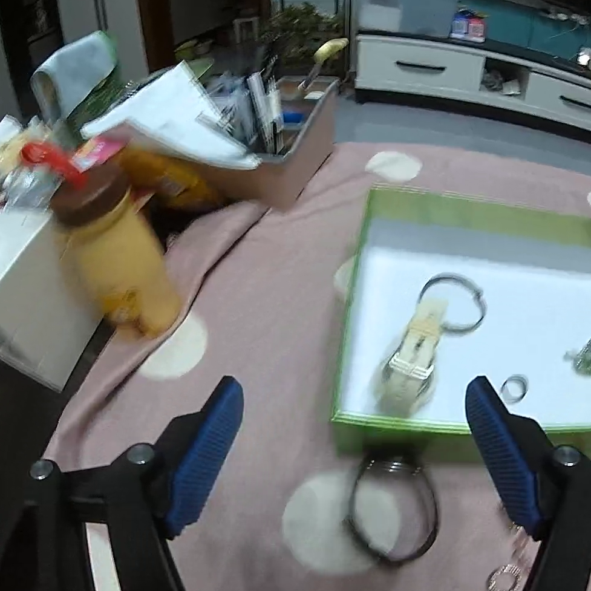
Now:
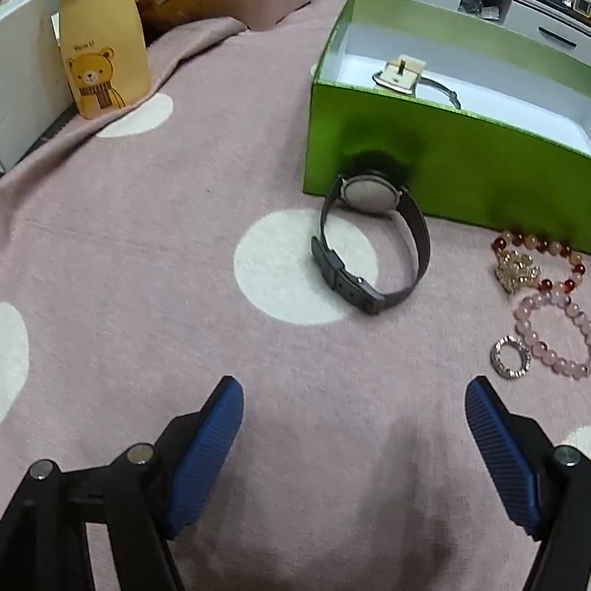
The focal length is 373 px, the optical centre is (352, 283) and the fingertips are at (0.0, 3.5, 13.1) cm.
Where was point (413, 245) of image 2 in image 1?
[429, 506]
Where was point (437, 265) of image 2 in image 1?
[449, 514]
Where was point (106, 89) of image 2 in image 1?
[138, 322]
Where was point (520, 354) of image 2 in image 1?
[513, 578]
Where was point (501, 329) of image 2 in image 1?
[499, 561]
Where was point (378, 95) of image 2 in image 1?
[395, 424]
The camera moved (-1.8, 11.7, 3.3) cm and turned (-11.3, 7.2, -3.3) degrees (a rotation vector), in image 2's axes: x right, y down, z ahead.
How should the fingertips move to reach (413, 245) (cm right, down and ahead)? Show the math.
In image 1: (429, 506)
Lens distortion: too large to triangulate
Depth ≈ 20.0 cm
Right of the camera = (x - centre x) * depth / focal length = (413 - 352) * 20.0 / 373 = 3.3 cm
Down from the camera = (y - centre y) * depth / focal length = (245 - 283) * 20.0 / 373 = -2.0 cm
Offset = (right, down, depth) - fingertips = (3.3, -2.0, 20.0) - (0.0, 3.5, 13.1) = (3.3, -5.5, 6.9) cm
Between the fingers? no
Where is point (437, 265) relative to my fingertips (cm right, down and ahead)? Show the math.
In image 1: (449, 514)
Lens distortion: too large to triangulate
Depth ≈ 19.6 cm
Right of the camera = (x - centre x) * depth / focal length = (437 - 352) * 19.6 / 373 = 4.5 cm
Down from the camera = (y - centre y) * depth / focal length = (265 - 283) * 19.6 / 373 = -0.9 cm
Offset = (right, down, depth) - fingertips = (4.5, -0.9, 19.6) - (0.0, 3.5, 13.1) = (4.5, -4.4, 6.5) cm
Between the fingers? no
